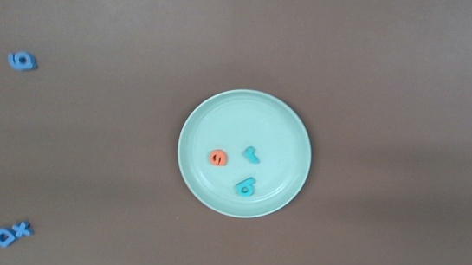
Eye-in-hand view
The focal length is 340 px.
The width across the plate works out to 198 mm.
Seen from the camera, the plate lies at a depth of 516 mm.
